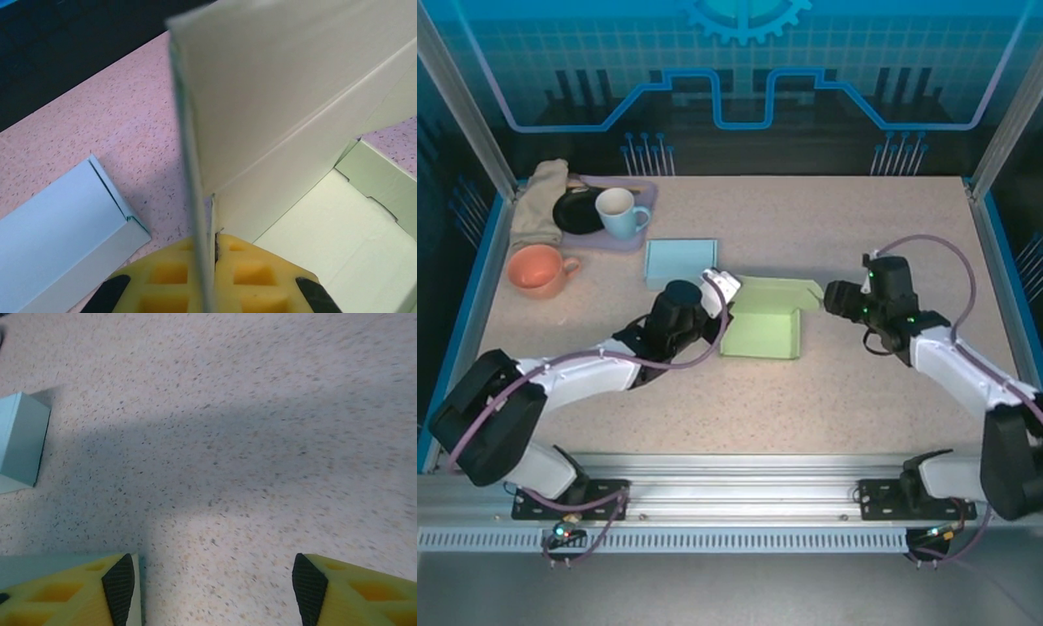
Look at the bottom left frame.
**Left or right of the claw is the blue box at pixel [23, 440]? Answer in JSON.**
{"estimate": "left"}

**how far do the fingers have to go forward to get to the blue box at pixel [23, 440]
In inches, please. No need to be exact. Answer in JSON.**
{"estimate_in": 8}

